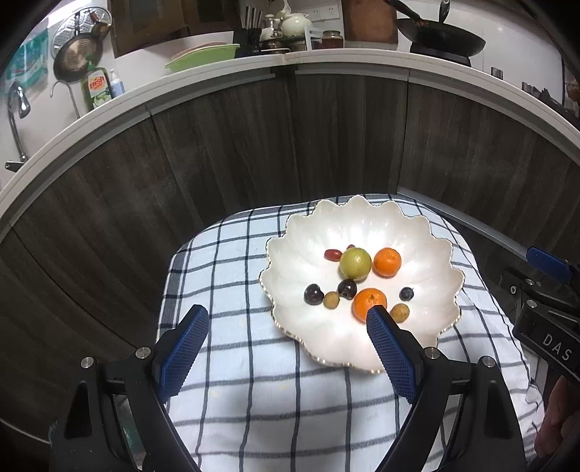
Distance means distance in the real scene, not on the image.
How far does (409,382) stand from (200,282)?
1.176 ft

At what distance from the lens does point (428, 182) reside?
49.8 centimetres

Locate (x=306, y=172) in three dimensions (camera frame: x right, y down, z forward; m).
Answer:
(0.073, -0.276, 0.791)

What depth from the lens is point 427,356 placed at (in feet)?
0.214

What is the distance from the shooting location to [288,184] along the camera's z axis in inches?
31.81

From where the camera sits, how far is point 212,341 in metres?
0.286

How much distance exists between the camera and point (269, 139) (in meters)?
0.641

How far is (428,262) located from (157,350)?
1.178 ft

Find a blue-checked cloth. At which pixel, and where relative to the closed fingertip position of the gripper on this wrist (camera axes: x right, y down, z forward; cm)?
[232,261], offset (-9.7, -0.8, 25.6)

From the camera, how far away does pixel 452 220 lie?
0.503 meters

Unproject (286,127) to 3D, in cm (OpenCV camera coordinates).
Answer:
(-0.1, -39.7, 67.0)

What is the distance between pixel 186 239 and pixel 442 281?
0.588 metres

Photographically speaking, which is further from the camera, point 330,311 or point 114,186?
point 114,186

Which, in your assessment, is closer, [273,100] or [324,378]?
[324,378]

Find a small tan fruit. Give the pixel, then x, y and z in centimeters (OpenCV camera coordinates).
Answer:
(331,300), at (6.0, 7.2, 29.2)

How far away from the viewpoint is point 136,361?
6.1 cm

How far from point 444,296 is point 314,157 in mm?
615

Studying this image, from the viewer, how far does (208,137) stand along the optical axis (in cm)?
48.5

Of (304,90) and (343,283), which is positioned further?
(304,90)
